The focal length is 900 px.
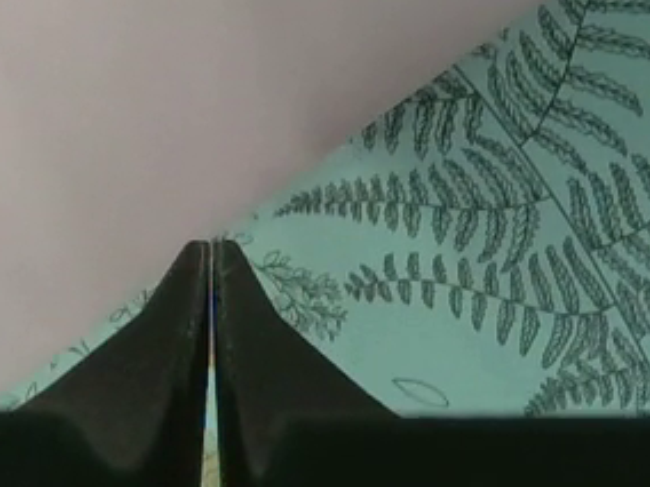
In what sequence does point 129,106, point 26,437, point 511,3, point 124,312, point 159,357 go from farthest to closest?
point 124,312 → point 129,106 → point 511,3 → point 159,357 → point 26,437

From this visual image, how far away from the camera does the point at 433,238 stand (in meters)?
0.188

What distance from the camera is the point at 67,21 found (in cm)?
19.1

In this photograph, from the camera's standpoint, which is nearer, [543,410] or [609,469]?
[609,469]

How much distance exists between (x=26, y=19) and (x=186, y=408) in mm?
142

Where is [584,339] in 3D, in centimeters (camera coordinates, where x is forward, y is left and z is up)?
(18.8, -5.1, -1.8)

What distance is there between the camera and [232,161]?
0.195 m

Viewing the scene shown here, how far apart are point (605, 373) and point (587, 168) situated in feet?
0.146

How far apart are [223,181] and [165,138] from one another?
16 mm

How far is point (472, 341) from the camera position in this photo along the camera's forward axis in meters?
0.196

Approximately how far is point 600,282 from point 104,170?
0.361 ft

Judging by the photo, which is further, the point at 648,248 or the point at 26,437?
the point at 648,248

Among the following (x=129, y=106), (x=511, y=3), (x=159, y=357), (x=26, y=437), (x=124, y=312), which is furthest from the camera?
(x=124, y=312)

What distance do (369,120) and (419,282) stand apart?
1.45 inches

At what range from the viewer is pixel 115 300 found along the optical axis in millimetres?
224

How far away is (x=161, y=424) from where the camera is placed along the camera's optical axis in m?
0.076

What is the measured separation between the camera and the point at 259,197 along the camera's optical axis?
19.7 centimetres

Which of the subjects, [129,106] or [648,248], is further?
[129,106]

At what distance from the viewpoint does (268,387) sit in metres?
0.087

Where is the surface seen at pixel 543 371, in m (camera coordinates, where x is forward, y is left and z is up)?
(0.194, -0.044, -0.026)

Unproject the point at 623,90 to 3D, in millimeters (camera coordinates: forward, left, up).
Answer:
(163, -52, 27)

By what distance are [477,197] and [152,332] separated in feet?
0.312

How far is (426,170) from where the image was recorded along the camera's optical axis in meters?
0.182
